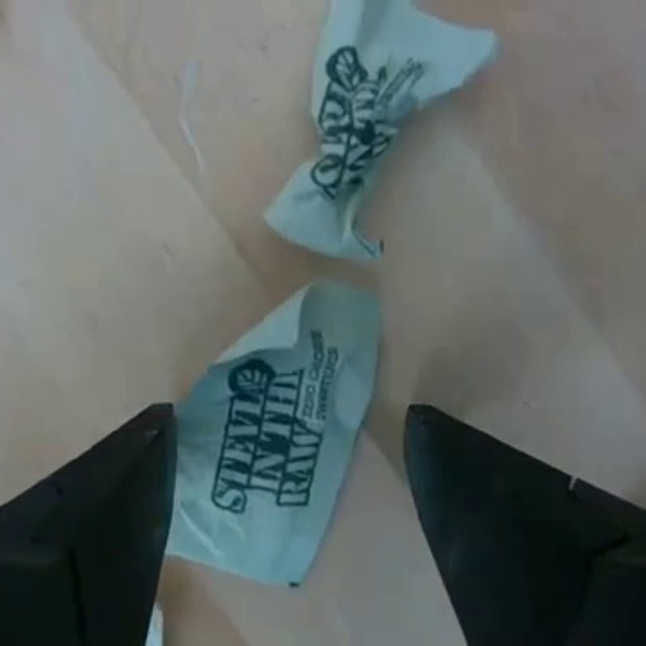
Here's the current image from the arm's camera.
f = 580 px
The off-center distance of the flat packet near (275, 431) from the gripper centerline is 0.4 centimetres left.
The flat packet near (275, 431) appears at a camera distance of 10.7 centimetres.
